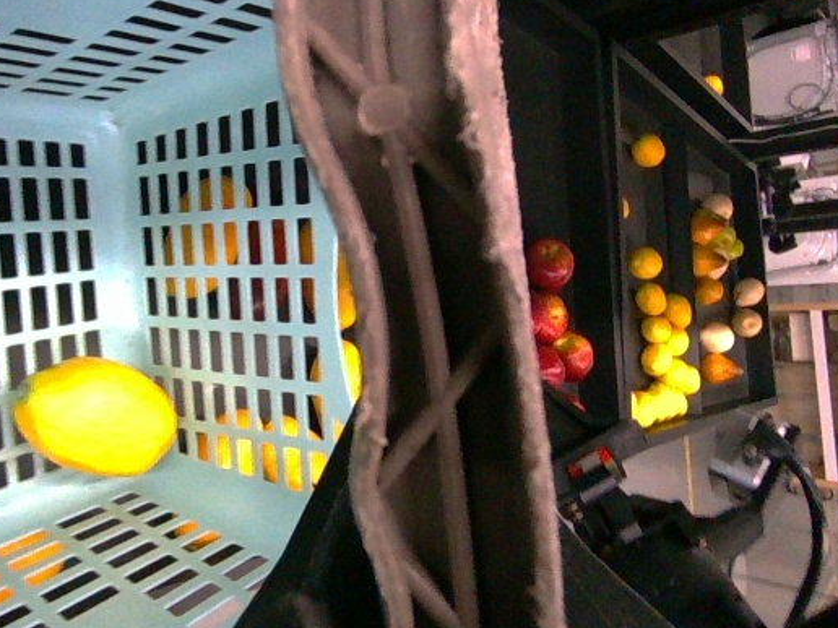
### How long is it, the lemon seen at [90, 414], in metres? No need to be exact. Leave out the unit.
0.08

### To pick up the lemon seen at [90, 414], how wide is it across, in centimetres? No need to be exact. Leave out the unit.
5

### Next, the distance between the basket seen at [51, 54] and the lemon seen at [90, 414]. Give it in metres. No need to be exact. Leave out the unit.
0.16

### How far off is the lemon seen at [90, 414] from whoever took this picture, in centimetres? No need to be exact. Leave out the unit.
31

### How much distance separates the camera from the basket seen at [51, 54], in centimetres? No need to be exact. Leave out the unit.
27

